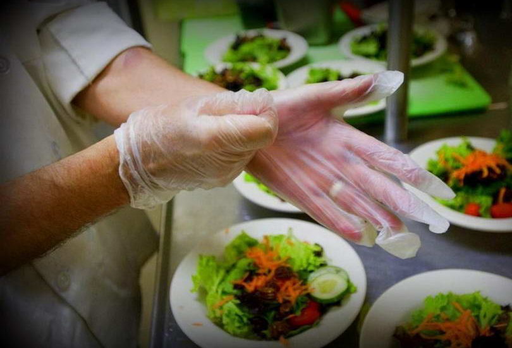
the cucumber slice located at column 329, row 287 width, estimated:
4.2 centimeters
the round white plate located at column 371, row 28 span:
19.0 centimeters
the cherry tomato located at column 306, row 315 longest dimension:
3.6 centimeters
